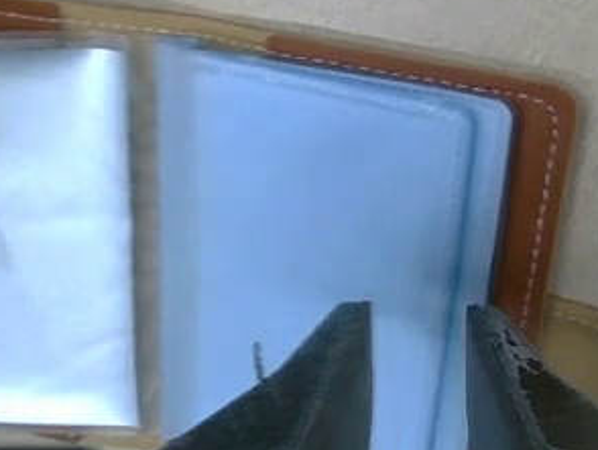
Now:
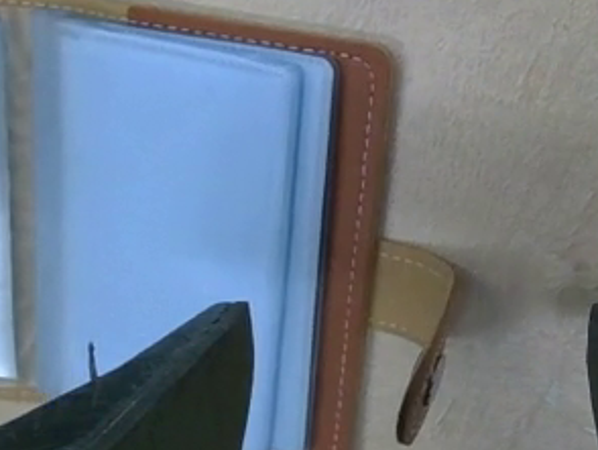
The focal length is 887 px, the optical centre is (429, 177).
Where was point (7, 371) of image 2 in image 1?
[128, 419]
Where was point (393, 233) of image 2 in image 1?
[566, 290]
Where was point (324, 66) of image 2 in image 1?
[500, 109]
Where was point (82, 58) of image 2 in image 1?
[218, 95]
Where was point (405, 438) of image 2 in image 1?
out of view
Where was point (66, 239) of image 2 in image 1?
[195, 288]
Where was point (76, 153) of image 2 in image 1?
[207, 198]
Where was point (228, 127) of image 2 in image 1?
[385, 176]
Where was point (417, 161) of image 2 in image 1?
out of view
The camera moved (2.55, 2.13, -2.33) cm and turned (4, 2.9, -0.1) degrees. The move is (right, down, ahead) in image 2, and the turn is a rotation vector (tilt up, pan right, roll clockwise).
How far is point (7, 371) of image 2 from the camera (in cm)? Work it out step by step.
Match in image 1: (128, 419)
Lens distortion: small
Without the rotation = (128, 419) rotated by (-4, -2.9, 0.1) degrees = (69, 492)
Shift in y = 492 - 371 = 121 px
Pixels from centre = 492 - 177 = 315 px
Depth = (focal length × move down - pixels from centre × move ahead) / shift = (887 × 2.13 - 315 × (-2.33)) / 121 = (1889.31 - (-733.95)) / 121 = 2623.26 / 121 = 21.7 cm
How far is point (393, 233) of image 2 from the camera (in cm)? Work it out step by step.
Match in image 1: (566, 290)
Lens distortion: small
Without the rotation = (566, 290) rotated by (-4, -2.9, 0.1) degrees = (521, 353)
Shift in x = 521 - 393 = 128 px
Pixels from centre = 521 - 429 = 92 px
Depth = (focal length × move right - pixels from centre × move ahead) / shift = (887 × 2.55 - 92 × (-2.33)) / 128 = (2261.85 - (-214.36)) / 128 = 2476.21 / 128 = 19.3 cm
